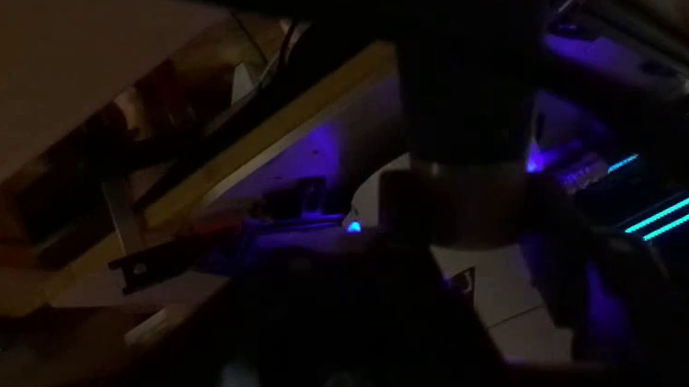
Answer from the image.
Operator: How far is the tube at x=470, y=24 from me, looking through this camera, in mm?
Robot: 127 millimetres
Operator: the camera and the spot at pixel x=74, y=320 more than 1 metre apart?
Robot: yes
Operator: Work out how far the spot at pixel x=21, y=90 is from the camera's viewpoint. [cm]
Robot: 41.5 centimetres
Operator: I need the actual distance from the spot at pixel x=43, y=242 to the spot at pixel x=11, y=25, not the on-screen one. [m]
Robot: 1.607 metres
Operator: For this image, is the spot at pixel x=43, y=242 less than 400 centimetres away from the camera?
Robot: yes
